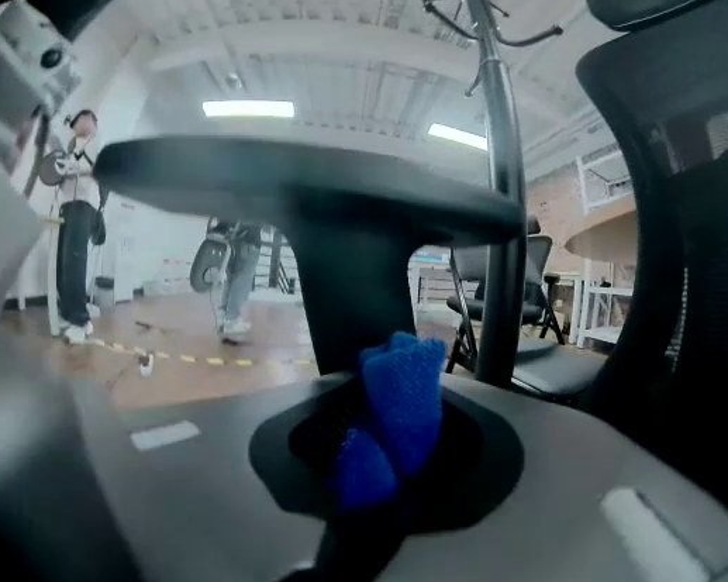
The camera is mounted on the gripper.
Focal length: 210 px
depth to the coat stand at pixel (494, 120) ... 7.9 inches
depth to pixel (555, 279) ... 31.4 inches
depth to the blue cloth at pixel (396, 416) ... 2.9 inches
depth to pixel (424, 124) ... 103.1 inches
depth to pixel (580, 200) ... 69.9 inches
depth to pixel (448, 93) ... 73.9 inches
